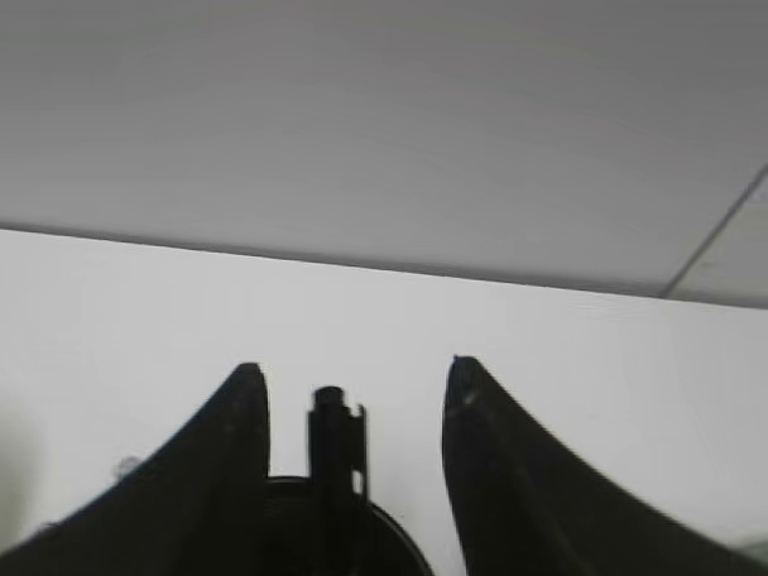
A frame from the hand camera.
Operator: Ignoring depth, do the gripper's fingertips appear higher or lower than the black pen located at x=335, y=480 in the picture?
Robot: higher
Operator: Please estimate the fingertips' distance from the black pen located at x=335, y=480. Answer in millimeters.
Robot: 32 mm
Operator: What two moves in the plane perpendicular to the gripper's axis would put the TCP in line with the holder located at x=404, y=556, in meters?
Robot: 0.011 m right, 0.049 m down
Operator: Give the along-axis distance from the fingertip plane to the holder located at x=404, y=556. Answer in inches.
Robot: 0.3 in
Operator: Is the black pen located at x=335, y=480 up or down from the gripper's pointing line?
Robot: down
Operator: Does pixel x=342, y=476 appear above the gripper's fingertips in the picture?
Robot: no
